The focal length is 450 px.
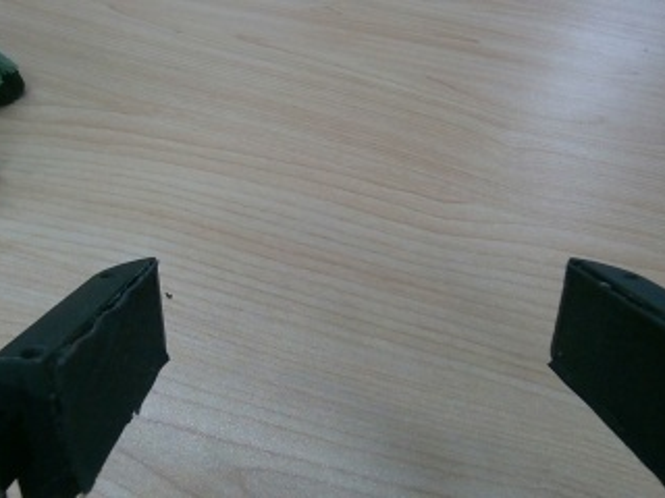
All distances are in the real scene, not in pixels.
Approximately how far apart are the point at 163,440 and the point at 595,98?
0.890 ft

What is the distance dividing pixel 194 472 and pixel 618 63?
322 mm

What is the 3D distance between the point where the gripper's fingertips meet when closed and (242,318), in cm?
5.4

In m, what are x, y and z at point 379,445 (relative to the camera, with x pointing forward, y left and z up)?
(0.129, -0.013, -0.056)

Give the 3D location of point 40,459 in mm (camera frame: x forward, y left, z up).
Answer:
(60, 40, -29)

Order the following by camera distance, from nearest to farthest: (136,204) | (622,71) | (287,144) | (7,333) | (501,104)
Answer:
(7,333)
(136,204)
(287,144)
(501,104)
(622,71)

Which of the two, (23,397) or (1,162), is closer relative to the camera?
(23,397)

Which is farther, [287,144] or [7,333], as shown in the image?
[287,144]

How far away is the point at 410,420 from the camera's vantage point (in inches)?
5.26

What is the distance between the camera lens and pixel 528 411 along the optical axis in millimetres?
139

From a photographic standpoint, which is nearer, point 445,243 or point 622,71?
point 445,243

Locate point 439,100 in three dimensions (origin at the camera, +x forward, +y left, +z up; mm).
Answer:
(241, -56, 79)

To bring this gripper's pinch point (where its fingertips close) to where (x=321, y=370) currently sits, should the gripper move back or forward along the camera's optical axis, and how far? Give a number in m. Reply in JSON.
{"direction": "forward", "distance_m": 0.028}

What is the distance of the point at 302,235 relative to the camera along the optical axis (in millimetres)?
175

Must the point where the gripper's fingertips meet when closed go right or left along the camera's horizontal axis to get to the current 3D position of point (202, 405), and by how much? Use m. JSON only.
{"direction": "left", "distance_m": 0.043}

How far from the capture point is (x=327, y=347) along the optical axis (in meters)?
0.146

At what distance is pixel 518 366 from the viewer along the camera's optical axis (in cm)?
14.8

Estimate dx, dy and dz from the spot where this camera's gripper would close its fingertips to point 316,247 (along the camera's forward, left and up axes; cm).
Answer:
(5.9, 1.1, 0.7)

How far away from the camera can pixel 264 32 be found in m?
0.274

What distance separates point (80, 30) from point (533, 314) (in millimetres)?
285

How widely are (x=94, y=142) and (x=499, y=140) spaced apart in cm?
19.0

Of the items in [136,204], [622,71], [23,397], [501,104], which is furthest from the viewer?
[622,71]

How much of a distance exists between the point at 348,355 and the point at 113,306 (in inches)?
3.45

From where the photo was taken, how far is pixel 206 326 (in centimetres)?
14.7

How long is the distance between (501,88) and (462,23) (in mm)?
77

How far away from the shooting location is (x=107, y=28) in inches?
10.36

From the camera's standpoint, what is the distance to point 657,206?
0.664 ft
